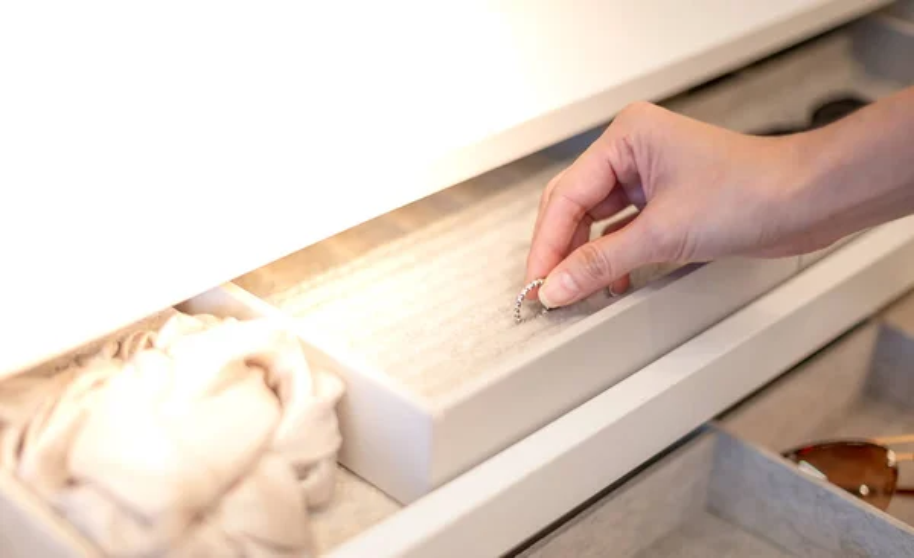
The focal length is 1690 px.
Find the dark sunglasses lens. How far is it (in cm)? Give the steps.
Position in the image: (852, 468)
Endpoints: (788, 452), (894, 484)
Apparent size = √((894 − 788)² + (484 − 452)²) = 111 px
Physical size ≈ 5.3 cm
Distance from the camera = focal length × physical size / apparent size = 1690 × 5.3 / 111 = 80.7 cm
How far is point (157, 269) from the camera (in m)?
0.66
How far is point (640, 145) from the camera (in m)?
0.76
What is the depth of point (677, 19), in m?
0.87
